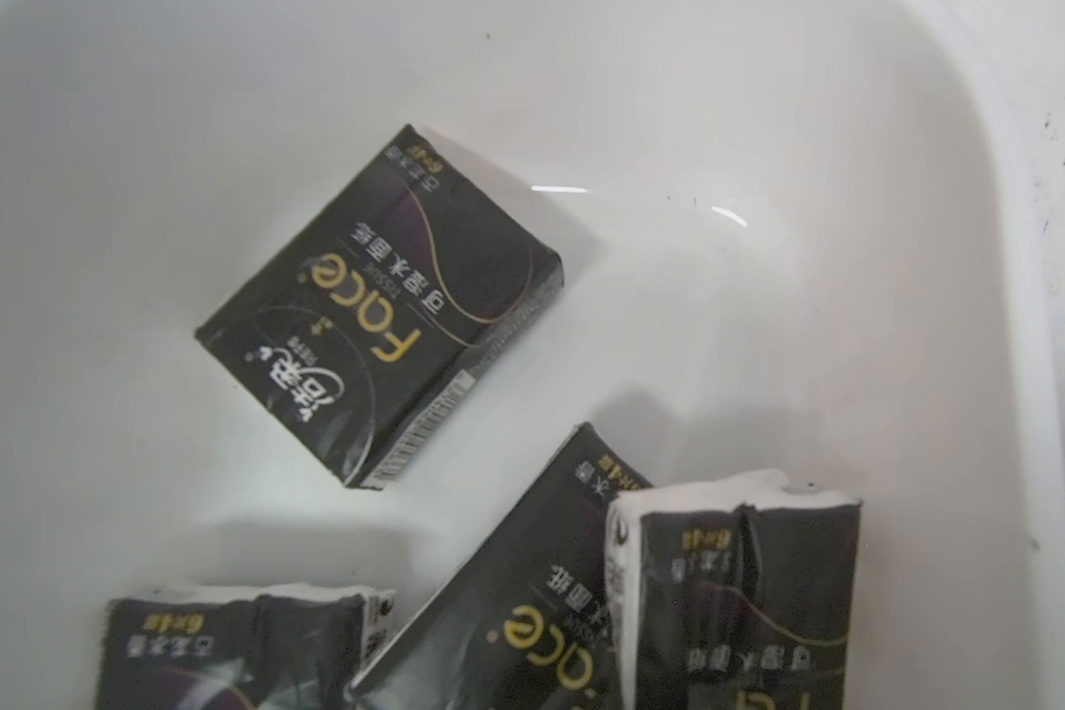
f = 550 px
For the packet at (366, 327), the width is six centimetres.
The packet at (366, 327) sits twelve centimetres from the camera.
